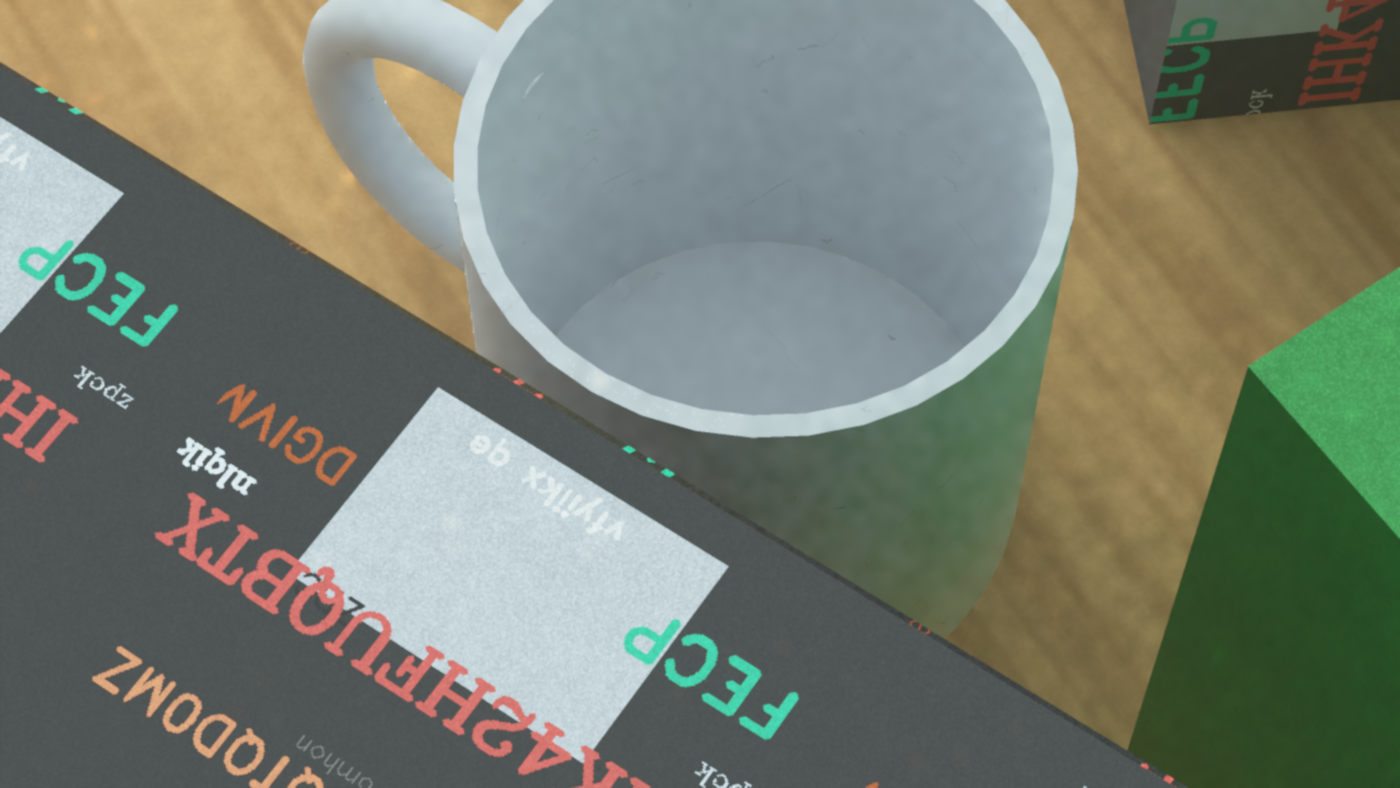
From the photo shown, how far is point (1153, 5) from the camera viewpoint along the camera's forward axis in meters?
0.502

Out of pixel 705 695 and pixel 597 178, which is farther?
pixel 597 178

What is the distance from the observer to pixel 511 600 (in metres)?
0.251

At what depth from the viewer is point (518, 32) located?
41.9 centimetres

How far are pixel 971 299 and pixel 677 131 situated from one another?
5.1cm

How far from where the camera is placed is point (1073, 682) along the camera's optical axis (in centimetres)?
47.1

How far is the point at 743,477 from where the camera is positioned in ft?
1.318

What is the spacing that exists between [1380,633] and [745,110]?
0.180m

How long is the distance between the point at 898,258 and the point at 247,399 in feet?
0.796

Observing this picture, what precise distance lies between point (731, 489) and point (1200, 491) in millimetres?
107

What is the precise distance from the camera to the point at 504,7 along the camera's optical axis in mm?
526

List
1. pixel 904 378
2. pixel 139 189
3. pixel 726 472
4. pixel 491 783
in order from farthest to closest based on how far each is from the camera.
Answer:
1. pixel 904 378
2. pixel 726 472
3. pixel 139 189
4. pixel 491 783

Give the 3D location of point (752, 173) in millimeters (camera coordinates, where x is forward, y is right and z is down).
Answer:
(483, 8, -33)

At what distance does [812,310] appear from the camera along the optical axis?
1.626ft

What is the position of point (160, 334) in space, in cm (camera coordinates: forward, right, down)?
(26.2, -4.4, -0.5)

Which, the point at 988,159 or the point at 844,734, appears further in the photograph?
the point at 988,159

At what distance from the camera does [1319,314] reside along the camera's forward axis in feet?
1.639
